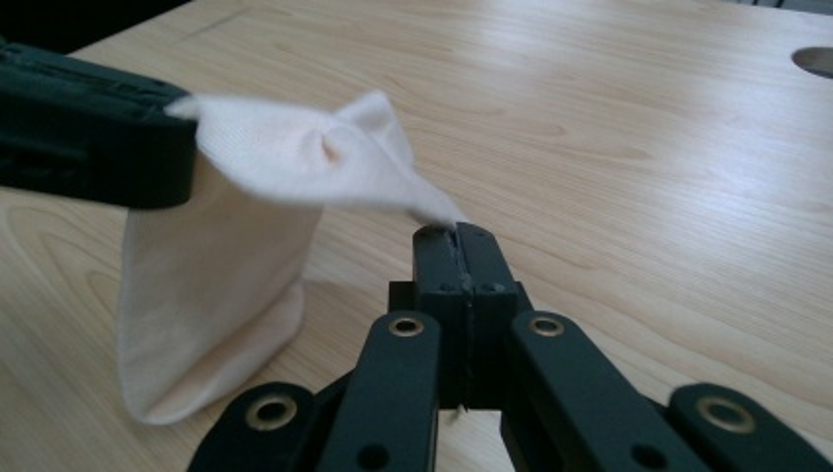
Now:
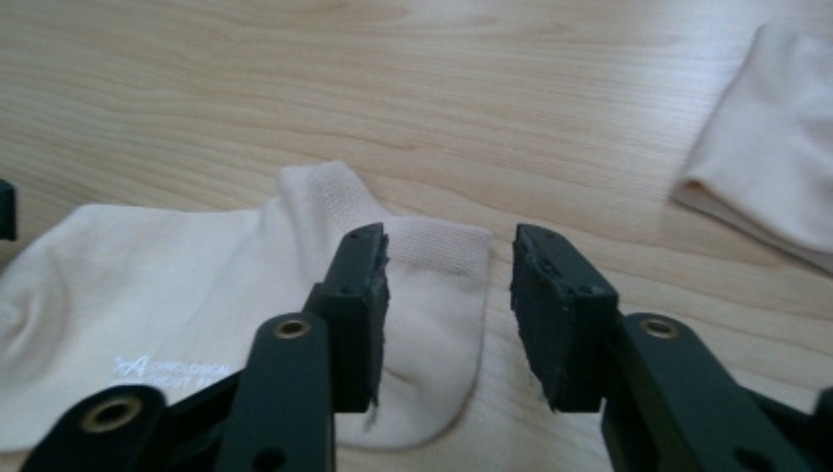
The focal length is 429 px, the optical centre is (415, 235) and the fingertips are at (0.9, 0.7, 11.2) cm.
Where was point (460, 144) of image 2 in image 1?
[633, 272]
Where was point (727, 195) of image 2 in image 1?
out of view
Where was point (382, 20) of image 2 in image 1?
[541, 134]
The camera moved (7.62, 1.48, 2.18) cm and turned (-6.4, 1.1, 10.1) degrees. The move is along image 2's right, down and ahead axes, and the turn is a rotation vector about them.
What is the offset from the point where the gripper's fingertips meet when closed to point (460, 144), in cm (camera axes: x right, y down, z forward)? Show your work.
In image 1: (633, 272)
Lens distortion: small
With the camera's turn undone = (633, 272) rotated by (6.4, -1.1, -10.1) degrees = (622, 186)
Shift in x = 622 - 460 = 162 px
Pixels from centre = 622 - 415 = 207 px
Depth = (focal length · move right - pixels from centre · move ahead) / shift = (429 · 7.62 - 207 · 2.18) / 162 = (3268.98 - 451.26) / 162 = 2817.72 / 162 = 17.4 cm
Right of the camera = (x - centre x) · depth / focal length = (460 - 415) · 17.4 / 429 = 1.8 cm
Down from the camera = (y - centre y) · depth / focal length = (144 - 235) · 17.4 / 429 = -3.7 cm
Offset = (right, down, depth) - fingertips = (1.8, -3.7, 17.4) - (0.9, 0.7, 11.2) = (0.9, -4.4, 6.2) cm
Would closing now pinch that exact spot? no
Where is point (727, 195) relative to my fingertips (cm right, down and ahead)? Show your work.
In image 1: out of view, so can't triangulate
Depth by eye ≈ 13.0 cm
Right of the camera = (x - centre x) · depth / focal length = (727 - 415) · 13.0 / 429 = 9.5 cm
Down from the camera = (y - centre y) · depth / focal length = (195 - 235) · 13.0 / 429 = -1.2 cm
Offset = (right, down, depth) - fingertips = (9.5, -1.2, 13.0) - (0.9, 0.7, 11.2) = (8.6, -1.9, 1.8) cm
Would closing now pinch that exact spot? no
